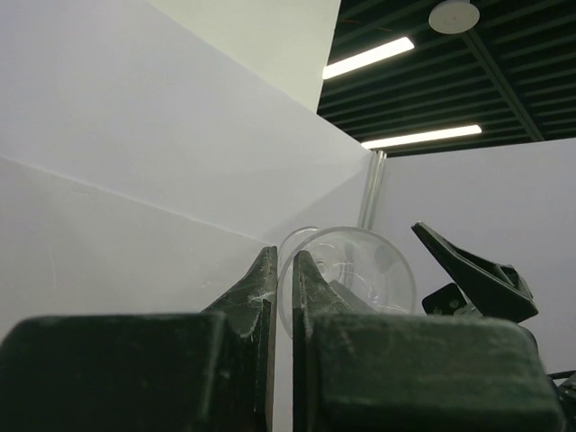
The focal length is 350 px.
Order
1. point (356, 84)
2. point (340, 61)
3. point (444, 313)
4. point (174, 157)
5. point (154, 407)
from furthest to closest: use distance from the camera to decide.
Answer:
point (356, 84) > point (340, 61) > point (174, 157) > point (444, 313) > point (154, 407)

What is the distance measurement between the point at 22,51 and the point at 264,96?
0.45 metres

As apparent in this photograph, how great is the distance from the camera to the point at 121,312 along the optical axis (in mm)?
606

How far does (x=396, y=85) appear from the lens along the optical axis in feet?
8.27

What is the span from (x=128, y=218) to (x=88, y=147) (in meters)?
0.13

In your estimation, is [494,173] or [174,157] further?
[494,173]

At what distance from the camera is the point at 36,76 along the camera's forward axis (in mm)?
521

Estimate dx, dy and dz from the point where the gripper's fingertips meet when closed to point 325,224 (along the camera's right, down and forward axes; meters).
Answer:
(0.101, 0.002, 0.794)

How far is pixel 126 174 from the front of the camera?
0.61m

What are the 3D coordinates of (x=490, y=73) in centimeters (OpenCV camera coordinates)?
(122.9, -87.5, 211.8)

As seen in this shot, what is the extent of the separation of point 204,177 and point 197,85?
183 millimetres

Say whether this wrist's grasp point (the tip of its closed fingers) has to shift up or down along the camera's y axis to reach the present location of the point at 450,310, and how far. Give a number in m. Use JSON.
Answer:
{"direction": "down", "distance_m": 0.072}

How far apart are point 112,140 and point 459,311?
572 millimetres

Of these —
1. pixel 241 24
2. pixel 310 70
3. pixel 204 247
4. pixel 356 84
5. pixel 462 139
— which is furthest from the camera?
pixel 462 139

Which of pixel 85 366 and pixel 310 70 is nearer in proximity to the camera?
pixel 85 366

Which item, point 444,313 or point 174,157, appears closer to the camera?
point 444,313

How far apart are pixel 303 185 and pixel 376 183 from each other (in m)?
0.28

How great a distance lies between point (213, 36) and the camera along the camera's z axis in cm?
85.1

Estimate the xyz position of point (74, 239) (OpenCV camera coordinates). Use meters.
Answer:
(-0.342, 0.036, 0.558)

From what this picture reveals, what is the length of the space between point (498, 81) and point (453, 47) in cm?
40.0

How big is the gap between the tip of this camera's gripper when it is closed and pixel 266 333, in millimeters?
64

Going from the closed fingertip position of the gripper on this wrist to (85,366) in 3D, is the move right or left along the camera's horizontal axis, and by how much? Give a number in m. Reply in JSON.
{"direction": "left", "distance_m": 0.016}

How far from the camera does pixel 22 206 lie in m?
0.51

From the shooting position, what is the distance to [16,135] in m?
0.51

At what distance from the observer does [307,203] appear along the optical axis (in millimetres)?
899

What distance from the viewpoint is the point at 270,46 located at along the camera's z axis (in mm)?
962

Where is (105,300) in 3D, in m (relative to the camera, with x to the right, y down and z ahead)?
(-0.308, 0.139, 0.590)
